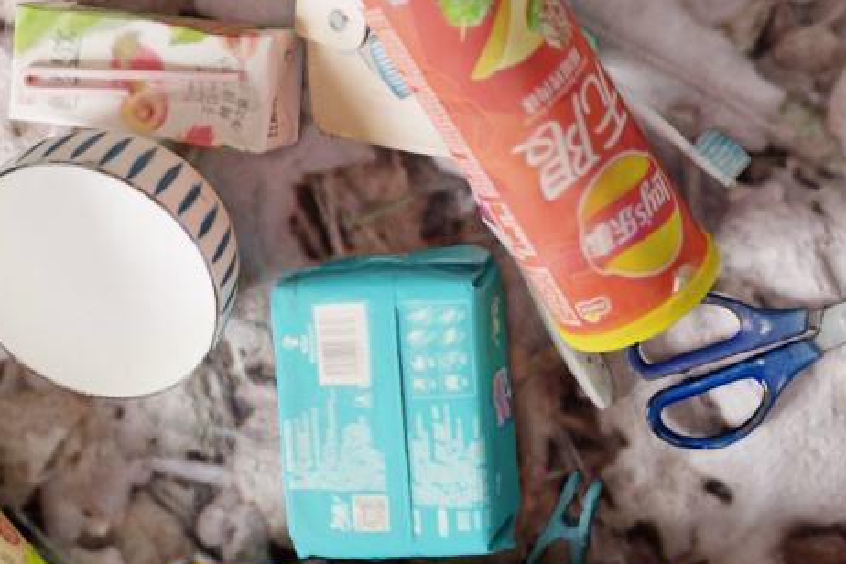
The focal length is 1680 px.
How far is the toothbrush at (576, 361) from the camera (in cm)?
69.1
